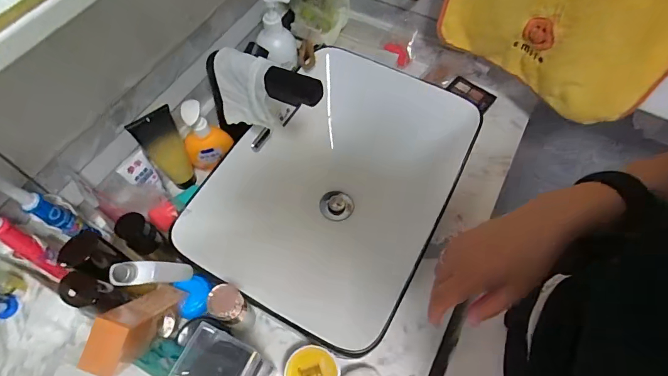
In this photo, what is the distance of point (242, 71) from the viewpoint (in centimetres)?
50.3

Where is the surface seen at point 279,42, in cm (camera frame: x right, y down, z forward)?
(-9.1, -24.2, 66.2)

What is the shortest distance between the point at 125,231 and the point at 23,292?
0.13 meters

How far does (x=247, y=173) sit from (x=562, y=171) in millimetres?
654

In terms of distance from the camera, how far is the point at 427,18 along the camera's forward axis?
743mm

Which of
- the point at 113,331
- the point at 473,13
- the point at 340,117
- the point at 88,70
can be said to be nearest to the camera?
the point at 113,331

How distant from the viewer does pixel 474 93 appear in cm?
75.1

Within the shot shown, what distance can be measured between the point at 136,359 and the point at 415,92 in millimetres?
572

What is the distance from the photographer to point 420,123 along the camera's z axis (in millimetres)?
715

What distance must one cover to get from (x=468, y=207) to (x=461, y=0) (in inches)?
13.10

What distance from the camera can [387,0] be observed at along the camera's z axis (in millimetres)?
742

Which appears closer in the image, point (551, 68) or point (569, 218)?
point (569, 218)

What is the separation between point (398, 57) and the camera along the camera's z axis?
2.482 feet

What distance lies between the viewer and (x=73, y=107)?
591 mm

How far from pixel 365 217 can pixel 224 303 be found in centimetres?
33.0

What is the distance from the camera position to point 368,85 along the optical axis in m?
0.71

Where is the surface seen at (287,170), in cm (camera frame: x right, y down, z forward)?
(-8.2, -3.1, 69.5)

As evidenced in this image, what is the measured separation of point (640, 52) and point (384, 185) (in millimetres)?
399

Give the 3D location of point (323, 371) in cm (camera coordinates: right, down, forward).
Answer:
(-1.4, 22.7, 49.0)

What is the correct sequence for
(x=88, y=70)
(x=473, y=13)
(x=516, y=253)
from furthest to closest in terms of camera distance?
(x=473, y=13) → (x=88, y=70) → (x=516, y=253)

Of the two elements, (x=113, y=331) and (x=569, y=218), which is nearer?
(x=569, y=218)

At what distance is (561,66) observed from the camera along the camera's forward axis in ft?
1.92

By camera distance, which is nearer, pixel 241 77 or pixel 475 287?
pixel 475 287
